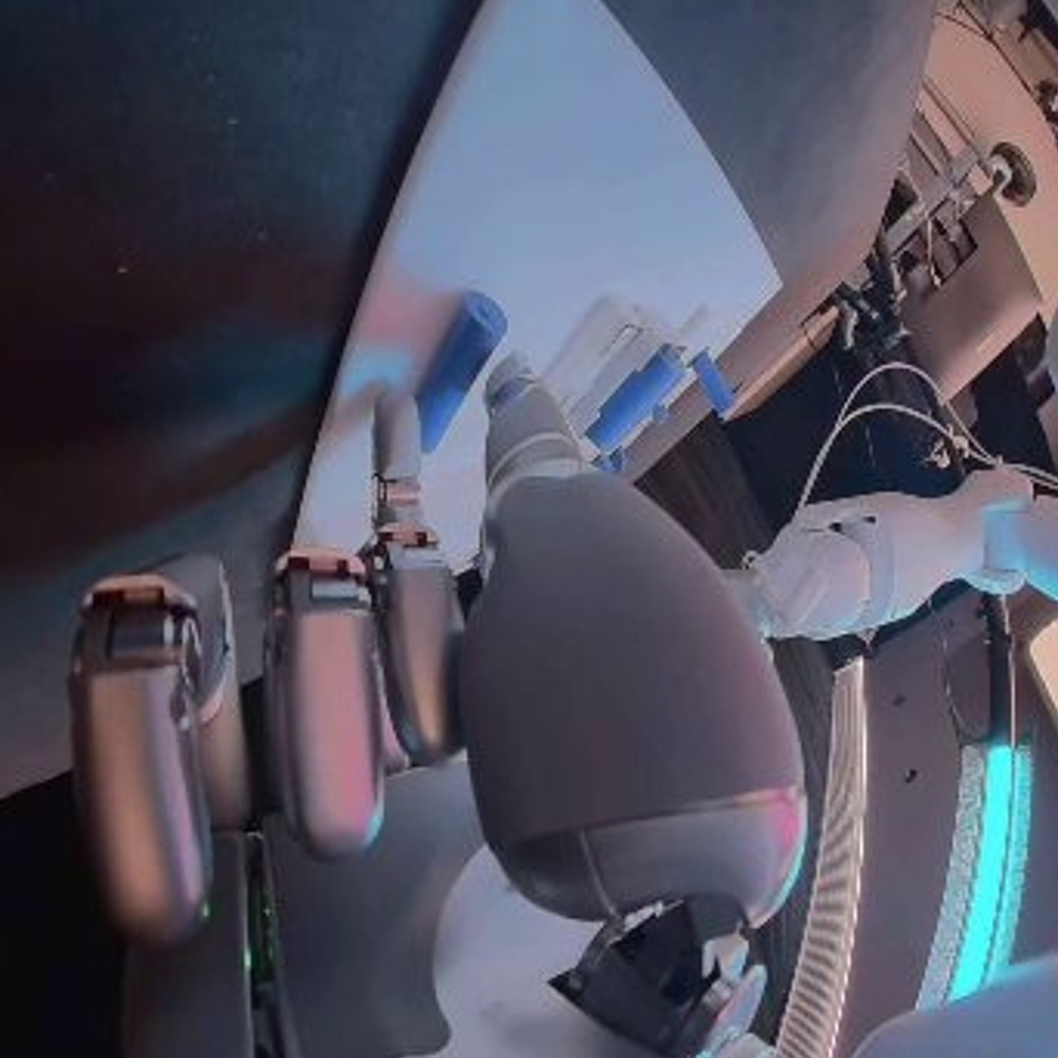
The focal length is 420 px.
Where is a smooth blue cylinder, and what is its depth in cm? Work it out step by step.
Location: (663, 372)
Edges: (593, 441), (678, 356)
Span in the image = √((678 - 593)² + (441 - 356)²) = 120 px
Real span ≈ 5.9 cm
Depth = focal length × real span / span in the image = 420 × 5.9 / 120 = 20.6 cm
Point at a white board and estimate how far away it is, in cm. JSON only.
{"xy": [555, 171], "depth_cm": 9.6}
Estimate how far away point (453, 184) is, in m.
0.085
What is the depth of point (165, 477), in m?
0.103
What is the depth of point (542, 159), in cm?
9.1
